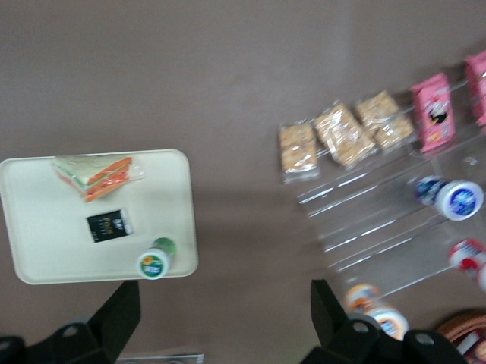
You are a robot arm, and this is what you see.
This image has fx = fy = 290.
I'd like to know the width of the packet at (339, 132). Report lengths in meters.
Roughly 0.070 meters

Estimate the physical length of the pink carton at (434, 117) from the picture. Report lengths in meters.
Roughly 0.117 meters

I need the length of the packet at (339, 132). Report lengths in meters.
Roughly 0.111 meters

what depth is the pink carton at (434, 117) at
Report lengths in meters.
Roughly 0.504 meters

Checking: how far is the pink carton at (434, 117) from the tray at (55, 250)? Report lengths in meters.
Roughly 0.780 meters

